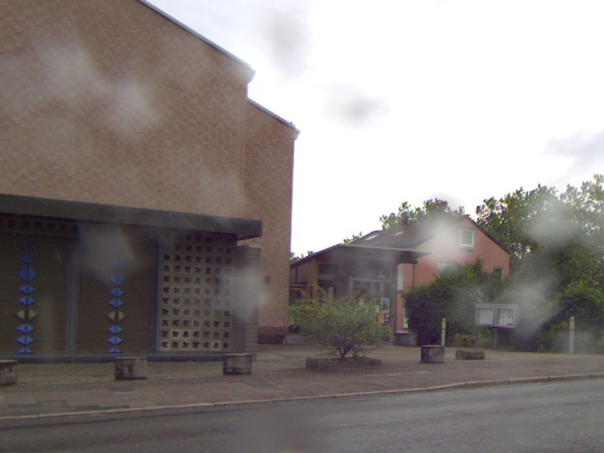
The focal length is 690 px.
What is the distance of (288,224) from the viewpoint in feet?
96.1

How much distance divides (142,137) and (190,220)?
577 cm

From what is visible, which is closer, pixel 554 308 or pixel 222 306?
pixel 222 306

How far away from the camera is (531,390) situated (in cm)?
1118

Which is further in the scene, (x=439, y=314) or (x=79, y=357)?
(x=439, y=314)

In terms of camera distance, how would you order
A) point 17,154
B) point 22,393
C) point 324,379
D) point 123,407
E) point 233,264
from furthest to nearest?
1. point 17,154
2. point 233,264
3. point 324,379
4. point 22,393
5. point 123,407

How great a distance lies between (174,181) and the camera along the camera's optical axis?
80.7 feet

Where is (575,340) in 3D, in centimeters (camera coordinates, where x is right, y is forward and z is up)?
(916, 2203, -365)

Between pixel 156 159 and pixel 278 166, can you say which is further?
pixel 278 166

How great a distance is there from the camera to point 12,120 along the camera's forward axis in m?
22.7

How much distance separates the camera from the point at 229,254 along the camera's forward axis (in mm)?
21339

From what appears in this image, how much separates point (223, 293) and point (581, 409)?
13.9 m

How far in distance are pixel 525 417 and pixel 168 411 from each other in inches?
197

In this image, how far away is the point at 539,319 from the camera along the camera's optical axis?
81.3 feet

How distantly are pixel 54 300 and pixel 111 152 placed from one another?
6.21m

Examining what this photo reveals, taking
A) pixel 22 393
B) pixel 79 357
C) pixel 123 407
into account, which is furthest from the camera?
pixel 79 357

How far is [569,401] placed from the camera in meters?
9.57

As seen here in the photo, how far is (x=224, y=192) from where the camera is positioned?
25342 mm

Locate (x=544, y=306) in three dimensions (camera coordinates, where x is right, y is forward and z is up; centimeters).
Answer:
(875, 2391, -273)

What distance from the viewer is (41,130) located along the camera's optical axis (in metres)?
23.0

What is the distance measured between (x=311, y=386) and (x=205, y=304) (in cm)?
881

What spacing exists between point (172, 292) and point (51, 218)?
12.1 ft

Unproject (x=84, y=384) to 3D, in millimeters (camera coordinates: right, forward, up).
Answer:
(-3716, 12346, -2654)
